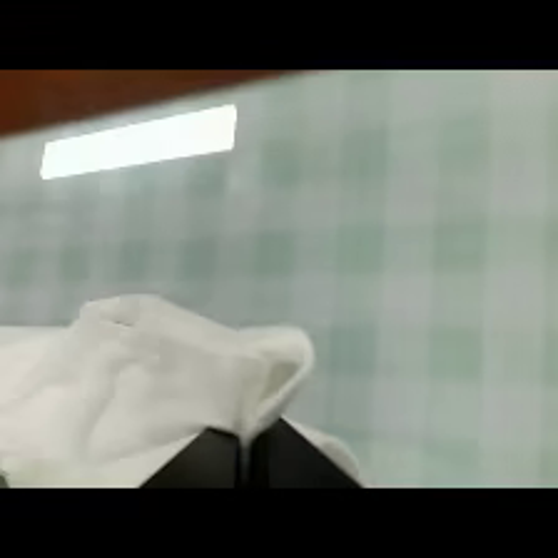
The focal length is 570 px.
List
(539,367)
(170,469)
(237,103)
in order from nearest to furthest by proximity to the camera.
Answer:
(170,469)
(539,367)
(237,103)

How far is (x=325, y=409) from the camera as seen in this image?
1.519ft

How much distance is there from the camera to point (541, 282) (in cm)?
40.8

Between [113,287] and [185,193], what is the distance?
121mm

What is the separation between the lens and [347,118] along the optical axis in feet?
1.65

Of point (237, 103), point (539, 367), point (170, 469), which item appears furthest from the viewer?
point (237, 103)

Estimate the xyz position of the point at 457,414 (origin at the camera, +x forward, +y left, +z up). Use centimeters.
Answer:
(42.0, -15.8, -7.7)

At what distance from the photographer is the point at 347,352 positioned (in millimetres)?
462

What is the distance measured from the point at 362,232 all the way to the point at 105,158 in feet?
1.02

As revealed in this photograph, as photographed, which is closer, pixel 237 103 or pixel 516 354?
pixel 516 354

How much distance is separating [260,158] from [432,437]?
289mm

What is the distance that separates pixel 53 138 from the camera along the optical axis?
26.72 inches

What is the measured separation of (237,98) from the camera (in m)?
0.57

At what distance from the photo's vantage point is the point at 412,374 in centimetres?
43.8

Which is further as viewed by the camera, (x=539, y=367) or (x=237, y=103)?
(x=237, y=103)

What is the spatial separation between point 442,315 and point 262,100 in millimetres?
272

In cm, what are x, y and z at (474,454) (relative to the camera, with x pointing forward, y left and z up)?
(41.0, -16.6, -10.4)

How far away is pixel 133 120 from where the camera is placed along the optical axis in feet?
2.06

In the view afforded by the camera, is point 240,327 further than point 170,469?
Yes

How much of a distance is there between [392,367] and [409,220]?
0.392ft

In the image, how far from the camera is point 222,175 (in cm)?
54.9

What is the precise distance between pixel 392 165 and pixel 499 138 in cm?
8.2

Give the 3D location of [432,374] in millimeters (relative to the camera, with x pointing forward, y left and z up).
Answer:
(432, -143, -49)
